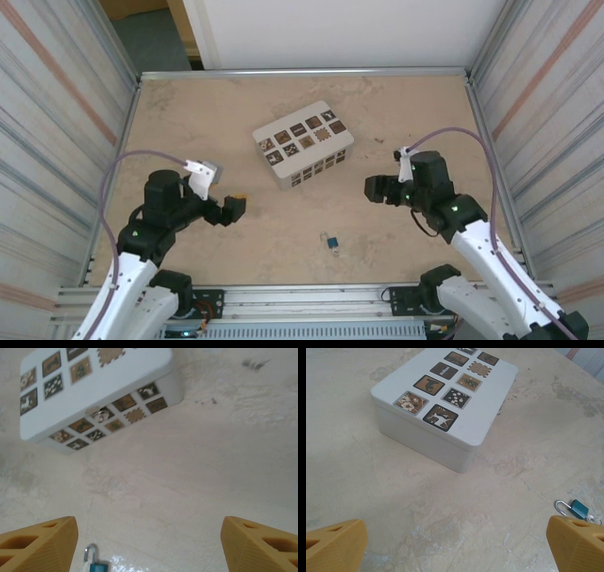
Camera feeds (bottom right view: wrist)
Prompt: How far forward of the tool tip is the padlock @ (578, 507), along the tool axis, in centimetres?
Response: 17.6 cm

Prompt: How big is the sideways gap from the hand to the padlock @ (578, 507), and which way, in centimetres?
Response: 20.9 cm right

